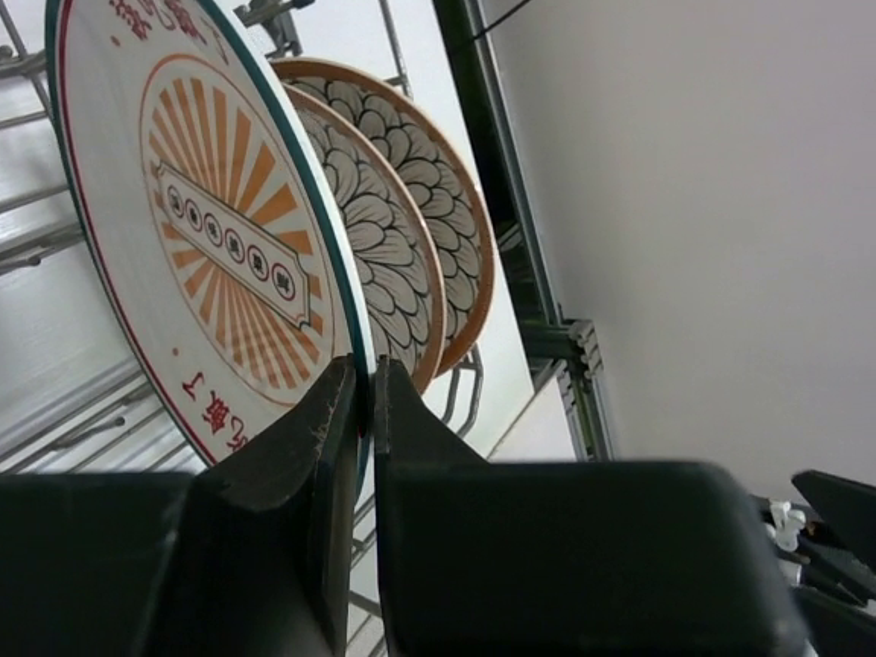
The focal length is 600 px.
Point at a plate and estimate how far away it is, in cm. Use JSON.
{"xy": [414, 146], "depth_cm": 30.7}
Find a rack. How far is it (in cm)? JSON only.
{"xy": [110, 428], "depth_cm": 37.1}
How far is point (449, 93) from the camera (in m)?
0.66
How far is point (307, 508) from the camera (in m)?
0.06
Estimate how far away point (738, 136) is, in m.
0.72
